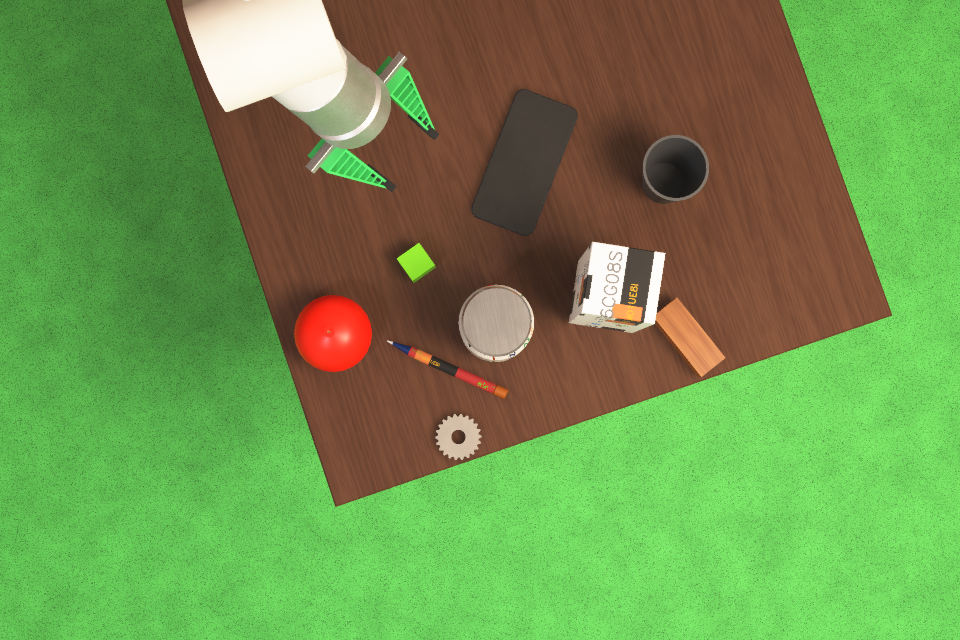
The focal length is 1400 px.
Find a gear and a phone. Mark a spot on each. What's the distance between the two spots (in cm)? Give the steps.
Gear: pixel (448, 441), depth ≈ 153.6 cm
Phone: pixel (524, 162), depth ≈ 155.4 cm
Gap across the image ≈ 31.9 cm
Depth gap = 155.4 - 153.6 = 1.8 cm
Straight-line distance = √(gap across the image² + depth gap²) = √(31.9² + 1.8²) = 32.0 cm
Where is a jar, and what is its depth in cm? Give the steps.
Position in the image: (496, 323)
Opposite edges: (496, 285), (496, 361)
Apparent size = 361 - 285 = 76 px
Actual size ≈ 7.7 cm
Distance = focal length · actual size / apparent size = 1400 · 7.7 / 76 = 141.8 cm
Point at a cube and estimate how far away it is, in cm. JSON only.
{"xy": [416, 262], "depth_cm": 152.7}
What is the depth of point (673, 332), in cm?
152.6
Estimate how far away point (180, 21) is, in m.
1.57
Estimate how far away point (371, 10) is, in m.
1.57
